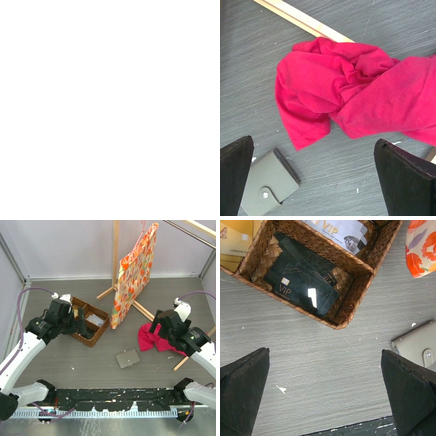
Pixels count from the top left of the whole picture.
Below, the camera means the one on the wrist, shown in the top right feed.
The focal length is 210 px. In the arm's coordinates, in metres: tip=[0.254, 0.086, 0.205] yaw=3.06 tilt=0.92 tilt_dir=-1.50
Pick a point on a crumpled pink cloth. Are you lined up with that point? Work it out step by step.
Crumpled pink cloth: at (403, 91)
Going straight down, the gripper lands at: (337, 132)
Error right in the image ≈ 0.086 m
Error up in the image ≈ 0.052 m
Image right, in the arm's axes = (cos(yaw), sin(yaw)) = (cos(3.06), sin(3.06)) = (-0.997, 0.082)
Image up, in the arm's axes = (-sin(yaw), cos(yaw)) = (-0.082, -0.997)
Move = error right · image right + error up · image up = 0.086 · (-0.997, 0.082) + 0.052 · (-0.082, -0.997) = (-0.090, -0.045) m
Target = tip + move = (0.254, 0.086) + (-0.090, -0.045) = (0.164, 0.041) m
Length of the move = √((-0.090)² + (-0.045)²) = 0.101 m
Lined up (within 0.02 m)? 0.101 ≥ 0.02, so no
